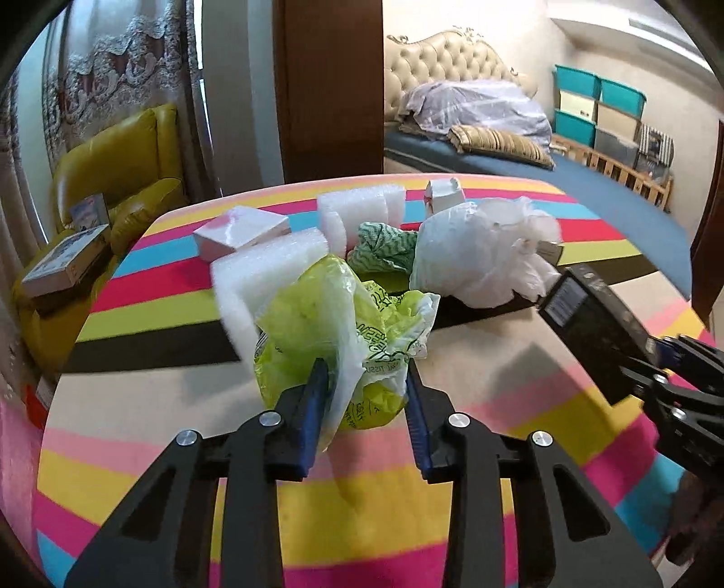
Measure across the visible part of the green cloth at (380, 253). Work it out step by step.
Actual span ≈ 3.8 cm
Opposite edges: (378, 271), (385, 224)
Span in pixels = √((385 − 378)² + (271 − 224)²) = 48 px
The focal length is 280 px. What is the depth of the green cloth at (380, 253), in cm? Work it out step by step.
Distance = focal length × actual span ÷ span in pixels = 280 × 3.8 ÷ 48 = 22.2 cm
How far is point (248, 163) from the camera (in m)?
1.253
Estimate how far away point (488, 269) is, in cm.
16.8
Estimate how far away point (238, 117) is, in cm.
107.1
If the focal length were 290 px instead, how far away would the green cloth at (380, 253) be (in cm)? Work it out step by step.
Distance = focal length × actual span ÷ span in pixels = 290 × 3.8 ÷ 48 = 23.0 cm
